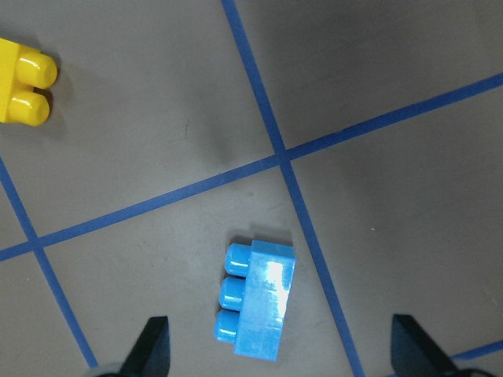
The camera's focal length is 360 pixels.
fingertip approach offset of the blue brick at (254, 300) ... 5.6 inches
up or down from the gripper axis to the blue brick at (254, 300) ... down
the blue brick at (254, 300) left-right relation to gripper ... left
